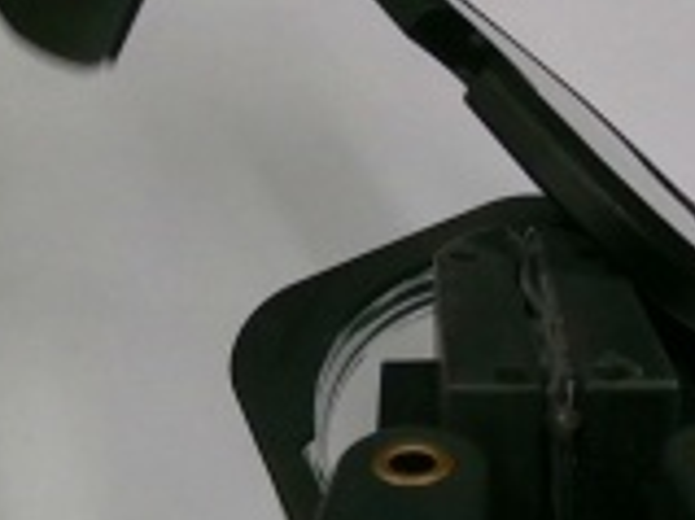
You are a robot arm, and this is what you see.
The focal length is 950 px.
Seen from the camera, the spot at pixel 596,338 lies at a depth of 3.2 inches.
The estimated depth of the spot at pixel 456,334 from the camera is 3.3 inches.
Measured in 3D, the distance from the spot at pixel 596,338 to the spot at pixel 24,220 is 10.1 inches.
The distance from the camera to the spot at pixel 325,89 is 13.1 inches.
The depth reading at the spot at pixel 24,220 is 12.0 inches.
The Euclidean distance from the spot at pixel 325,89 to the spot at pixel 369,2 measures 2.1 inches.
